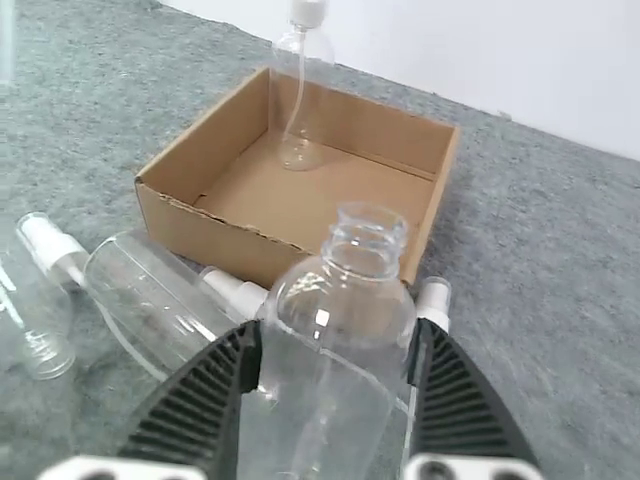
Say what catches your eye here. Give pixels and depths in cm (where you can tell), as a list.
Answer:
- box (189, 215): 24.1 cm
- clear open-necked bottle (340, 320)

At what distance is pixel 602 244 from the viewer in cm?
32.8

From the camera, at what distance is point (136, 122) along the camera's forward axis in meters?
0.35

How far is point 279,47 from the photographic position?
290 mm

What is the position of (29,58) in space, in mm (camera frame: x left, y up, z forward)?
(264, 161, 396)

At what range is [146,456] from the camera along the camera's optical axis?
0.256 ft

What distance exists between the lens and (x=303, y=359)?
12.4 cm

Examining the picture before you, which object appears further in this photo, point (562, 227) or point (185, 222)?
point (562, 227)

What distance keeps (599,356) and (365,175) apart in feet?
0.64

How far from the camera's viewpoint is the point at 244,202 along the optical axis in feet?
1.03

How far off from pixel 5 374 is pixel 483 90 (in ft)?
1.38

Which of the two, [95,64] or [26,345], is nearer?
[26,345]

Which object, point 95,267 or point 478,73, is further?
point 478,73

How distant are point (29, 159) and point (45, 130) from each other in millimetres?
34

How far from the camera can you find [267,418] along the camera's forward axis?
13.3 cm

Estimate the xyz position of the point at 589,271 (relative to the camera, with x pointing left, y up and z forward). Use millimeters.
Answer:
(-177, -21, 308)

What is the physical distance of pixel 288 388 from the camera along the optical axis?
0.420 feet

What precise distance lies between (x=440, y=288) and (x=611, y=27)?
266 millimetres
